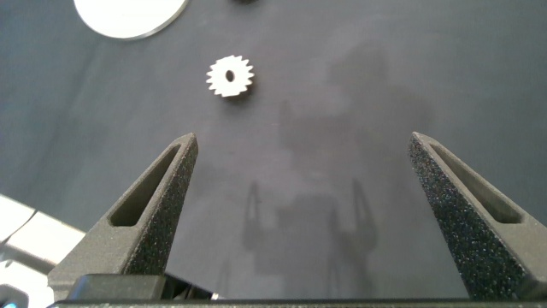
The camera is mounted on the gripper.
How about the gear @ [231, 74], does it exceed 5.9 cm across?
No.
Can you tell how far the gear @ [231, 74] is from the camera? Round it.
28 cm.
